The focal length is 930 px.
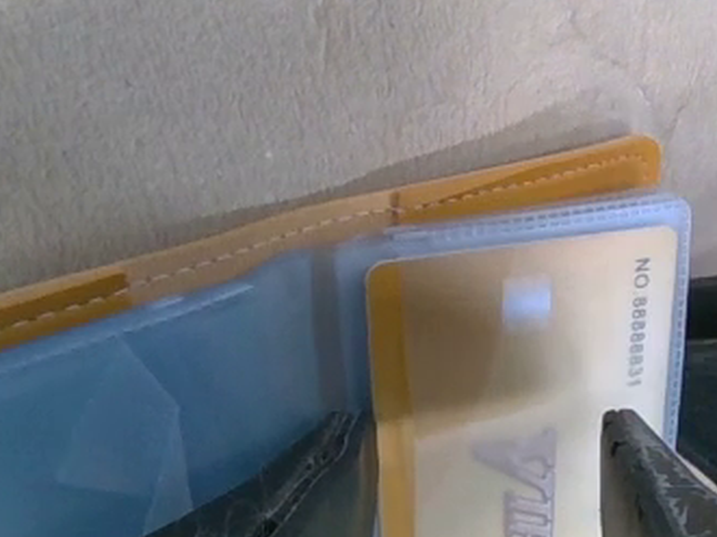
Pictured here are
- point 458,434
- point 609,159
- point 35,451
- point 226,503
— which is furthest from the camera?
point 609,159

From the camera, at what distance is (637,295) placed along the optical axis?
0.504 ft

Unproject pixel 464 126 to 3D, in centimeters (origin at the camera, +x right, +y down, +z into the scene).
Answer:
(1.8, -2.4, 15.5)

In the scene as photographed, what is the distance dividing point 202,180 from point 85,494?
4.4 centimetres

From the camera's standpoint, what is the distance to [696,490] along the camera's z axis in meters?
0.10

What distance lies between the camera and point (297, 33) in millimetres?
133

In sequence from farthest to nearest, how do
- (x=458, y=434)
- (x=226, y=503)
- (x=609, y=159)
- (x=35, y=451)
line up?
(x=609, y=159)
(x=458, y=434)
(x=35, y=451)
(x=226, y=503)

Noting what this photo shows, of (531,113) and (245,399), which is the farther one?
(531,113)

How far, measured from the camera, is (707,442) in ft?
0.55

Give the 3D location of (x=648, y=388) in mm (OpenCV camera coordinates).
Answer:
(52, 22, 161)

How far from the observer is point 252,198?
13.7 centimetres

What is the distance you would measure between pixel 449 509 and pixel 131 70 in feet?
0.28

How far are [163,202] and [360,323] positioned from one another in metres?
0.04

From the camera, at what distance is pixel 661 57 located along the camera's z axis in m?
0.18

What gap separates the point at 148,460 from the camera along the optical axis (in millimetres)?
134

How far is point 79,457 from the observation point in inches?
5.06

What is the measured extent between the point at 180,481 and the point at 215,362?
0.02 m

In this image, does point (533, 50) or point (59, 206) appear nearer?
point (59, 206)

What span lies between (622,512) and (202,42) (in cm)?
8.1

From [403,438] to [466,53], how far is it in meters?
0.06

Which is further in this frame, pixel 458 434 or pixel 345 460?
pixel 458 434

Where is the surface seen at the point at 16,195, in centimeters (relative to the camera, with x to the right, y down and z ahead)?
(-4.0, -0.9, 11.9)

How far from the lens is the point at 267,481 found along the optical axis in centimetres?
11.0
